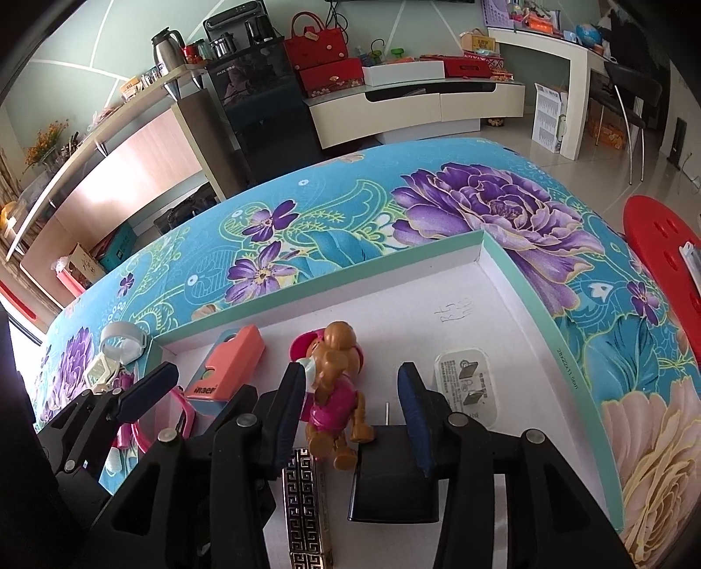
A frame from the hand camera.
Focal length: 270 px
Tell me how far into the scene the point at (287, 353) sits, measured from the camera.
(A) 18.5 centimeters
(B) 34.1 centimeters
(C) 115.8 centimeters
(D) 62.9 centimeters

A

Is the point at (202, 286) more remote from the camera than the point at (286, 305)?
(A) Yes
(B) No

A

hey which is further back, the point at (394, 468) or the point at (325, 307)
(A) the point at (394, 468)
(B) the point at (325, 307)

B

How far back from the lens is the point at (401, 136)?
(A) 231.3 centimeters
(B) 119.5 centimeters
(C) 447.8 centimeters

B

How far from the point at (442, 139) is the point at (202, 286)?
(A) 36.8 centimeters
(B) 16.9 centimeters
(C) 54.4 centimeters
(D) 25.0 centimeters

A

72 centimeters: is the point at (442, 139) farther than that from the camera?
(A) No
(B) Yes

A

